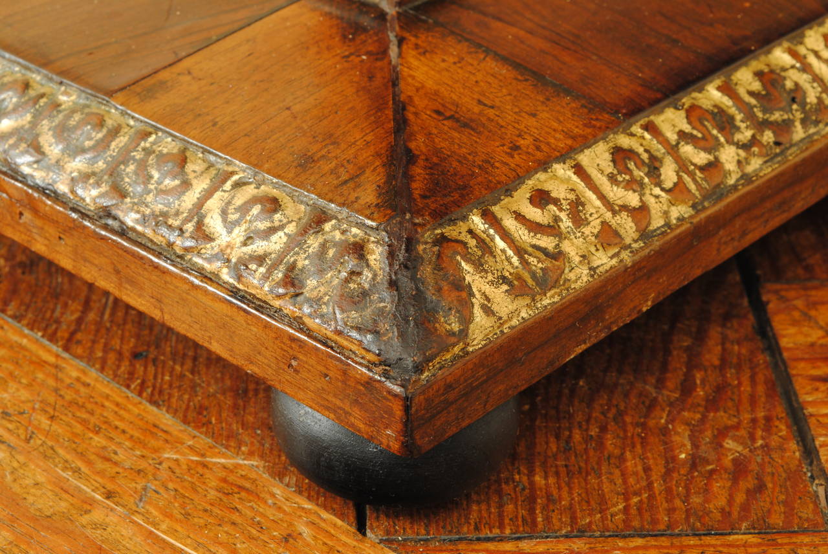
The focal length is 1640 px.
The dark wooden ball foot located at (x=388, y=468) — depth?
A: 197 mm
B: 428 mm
B

